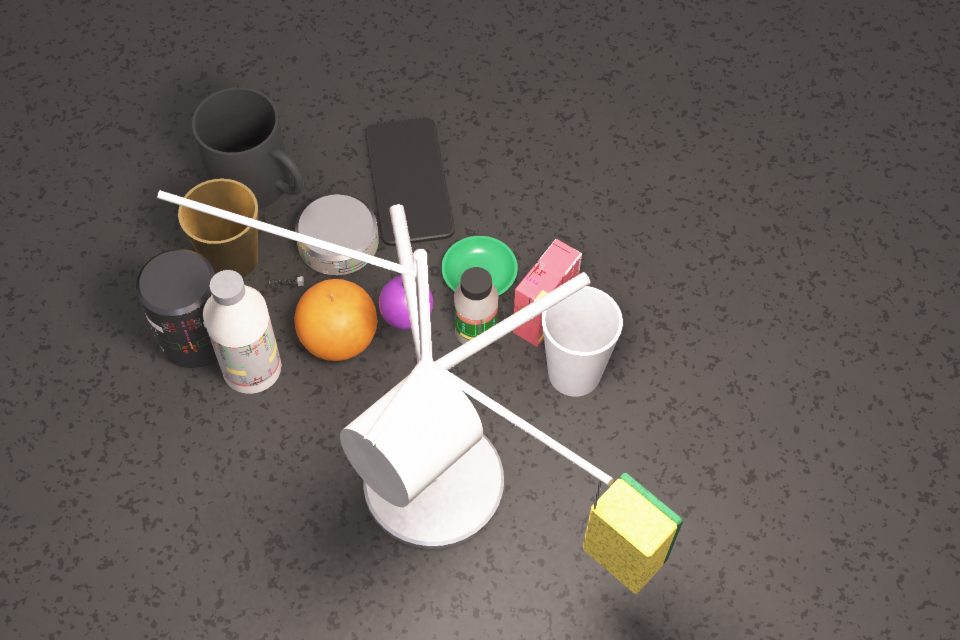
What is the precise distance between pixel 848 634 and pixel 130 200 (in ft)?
2.79

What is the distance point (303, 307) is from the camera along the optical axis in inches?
49.79

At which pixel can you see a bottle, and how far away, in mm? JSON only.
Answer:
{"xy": [241, 334], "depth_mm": 1194}

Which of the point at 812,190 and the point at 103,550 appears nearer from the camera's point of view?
the point at 103,550

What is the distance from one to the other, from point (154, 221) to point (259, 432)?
0.28 m

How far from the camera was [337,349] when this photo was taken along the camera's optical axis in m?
1.26

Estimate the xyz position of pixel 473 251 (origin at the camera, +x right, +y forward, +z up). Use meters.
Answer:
(-0.007, 1.369, 0.072)

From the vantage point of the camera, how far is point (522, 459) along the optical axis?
1.26m

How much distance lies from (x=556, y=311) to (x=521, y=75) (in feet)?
1.22

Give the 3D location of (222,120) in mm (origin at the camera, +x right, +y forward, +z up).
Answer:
(-274, 1391, 212)

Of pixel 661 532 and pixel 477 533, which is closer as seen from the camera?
pixel 661 532

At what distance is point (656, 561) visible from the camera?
1005mm

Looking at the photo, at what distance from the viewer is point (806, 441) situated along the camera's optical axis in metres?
1.27

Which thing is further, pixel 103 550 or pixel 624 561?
pixel 103 550

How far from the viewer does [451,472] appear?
1233 mm

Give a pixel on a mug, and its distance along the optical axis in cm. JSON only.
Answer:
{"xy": [241, 131], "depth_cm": 141.7}

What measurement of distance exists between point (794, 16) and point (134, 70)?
774 mm

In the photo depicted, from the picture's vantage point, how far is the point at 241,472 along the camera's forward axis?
1247mm

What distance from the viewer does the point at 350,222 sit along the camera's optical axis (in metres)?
1.35
